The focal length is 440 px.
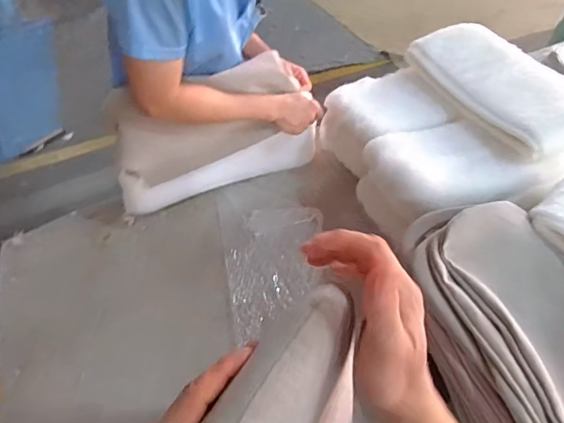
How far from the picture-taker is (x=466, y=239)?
2.306 ft

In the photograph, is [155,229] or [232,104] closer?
[232,104]

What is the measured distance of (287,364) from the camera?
1.022 ft

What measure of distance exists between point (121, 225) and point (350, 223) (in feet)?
1.727

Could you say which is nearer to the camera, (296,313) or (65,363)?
(296,313)

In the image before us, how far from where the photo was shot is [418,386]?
0.334 meters

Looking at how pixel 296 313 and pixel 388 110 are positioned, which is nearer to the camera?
pixel 296 313

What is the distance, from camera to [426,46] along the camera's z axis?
108.2 cm

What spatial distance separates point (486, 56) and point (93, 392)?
3.533ft

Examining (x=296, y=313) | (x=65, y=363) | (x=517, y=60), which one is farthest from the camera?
(x=517, y=60)

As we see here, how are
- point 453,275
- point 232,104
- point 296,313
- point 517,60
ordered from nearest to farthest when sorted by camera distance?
point 296,313 < point 453,275 < point 232,104 < point 517,60

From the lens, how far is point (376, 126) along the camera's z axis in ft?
3.094

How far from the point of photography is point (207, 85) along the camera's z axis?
907 millimetres

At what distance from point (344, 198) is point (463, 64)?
417 mm

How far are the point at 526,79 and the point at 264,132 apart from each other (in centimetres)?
58.6

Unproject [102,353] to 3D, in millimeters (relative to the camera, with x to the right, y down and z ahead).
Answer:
(-321, 253, 814)

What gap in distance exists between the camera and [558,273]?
68.6 centimetres

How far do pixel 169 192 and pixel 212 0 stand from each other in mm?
432

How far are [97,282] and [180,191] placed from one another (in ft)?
0.854

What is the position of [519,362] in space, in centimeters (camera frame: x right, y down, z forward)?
(30.4, 19.3, 57.1)

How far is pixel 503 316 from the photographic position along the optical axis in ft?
1.976

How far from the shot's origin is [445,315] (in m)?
0.642

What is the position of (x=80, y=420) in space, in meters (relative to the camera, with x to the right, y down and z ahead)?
(-0.327, 0.338, 0.747)
